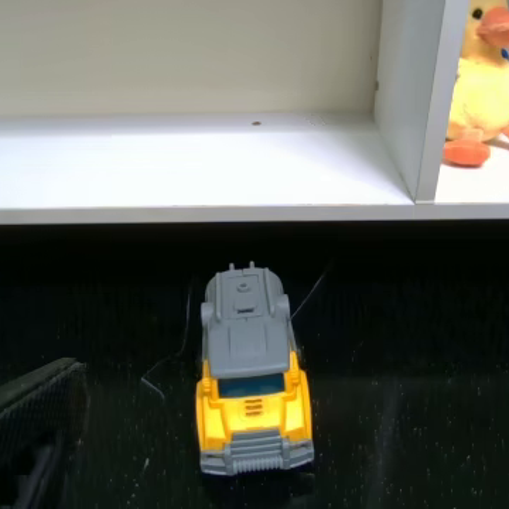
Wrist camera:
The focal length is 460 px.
- fingertip advance needed to reach the yellow duck at (485,91): 11.7 inches
- range to the yellow toy truck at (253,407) from gripper tips: 4.9 inches
- lateral and vertical end effector move to the yellow duck at (485,91): Right 5.2 inches; up 1.3 inches
